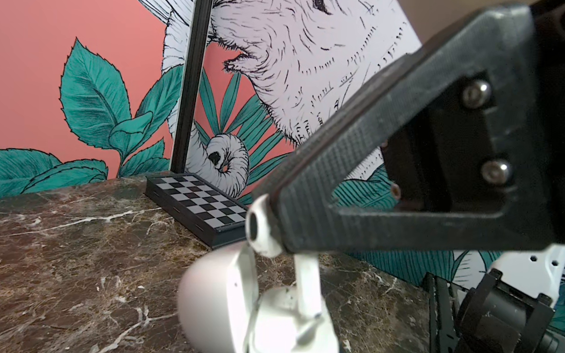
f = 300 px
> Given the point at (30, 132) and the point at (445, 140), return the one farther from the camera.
point at (30, 132)
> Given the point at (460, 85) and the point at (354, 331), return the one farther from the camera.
point at (354, 331)
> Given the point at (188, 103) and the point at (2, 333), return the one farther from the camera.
point at (188, 103)
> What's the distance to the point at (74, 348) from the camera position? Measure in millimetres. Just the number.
310
